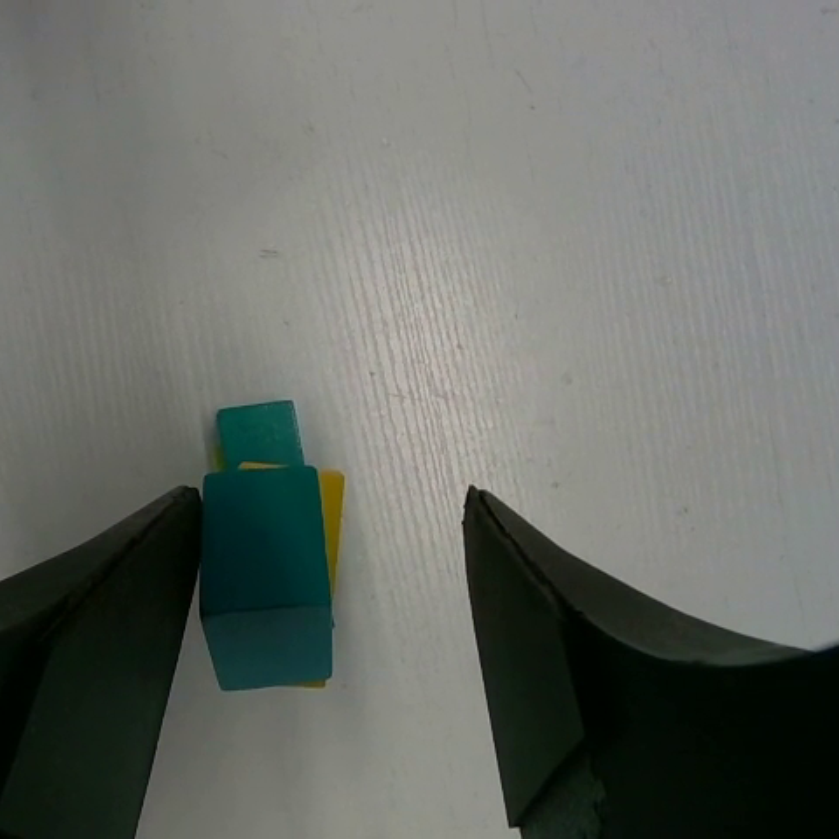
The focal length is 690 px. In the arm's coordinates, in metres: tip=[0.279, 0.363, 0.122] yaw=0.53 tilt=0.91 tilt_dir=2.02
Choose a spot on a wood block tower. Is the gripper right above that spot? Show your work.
Wood block tower: at (266, 579)
Going straight down, the gripper lands at: (331, 506)
Offset right in the image ≈ -0.014 m
Offset up in the image ≈ -0.014 m
Image right, in the arm's axes = (cos(yaw), sin(yaw)) = (cos(0.53), sin(0.53)) = (0.863, 0.506)
Image up, in the arm's axes = (-sin(yaw), cos(yaw)) = (-0.506, 0.863)
Move = offset right · image right + offset up · image up = -0.014 · (0.863, 0.506) + (-0.014) · (-0.506, 0.863) = (-0.005, -0.019) m
New position = tip + move = (0.279, 0.363) + (-0.005, -0.019) = (0.274, 0.344) m
Distance to move = √((-0.005)² + (-0.019)²) = 0.01965 m
Lined up (within 0.02 m)? 0.01965 < 0.02, so yes
